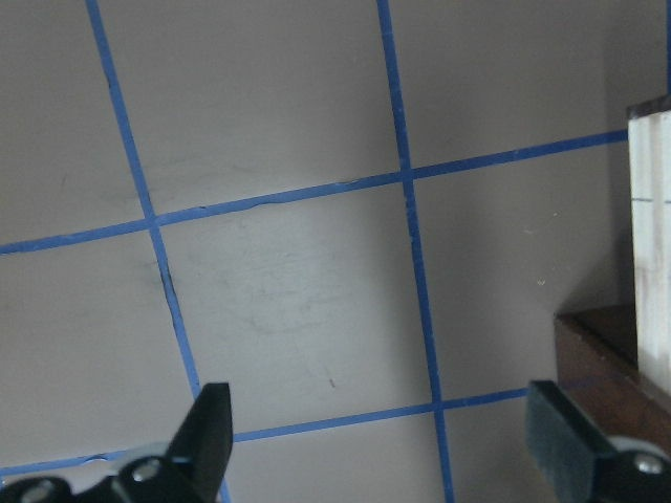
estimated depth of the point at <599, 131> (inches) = 17.2
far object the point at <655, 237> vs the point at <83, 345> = point at <83, 345>
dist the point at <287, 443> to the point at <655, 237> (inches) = 15.1
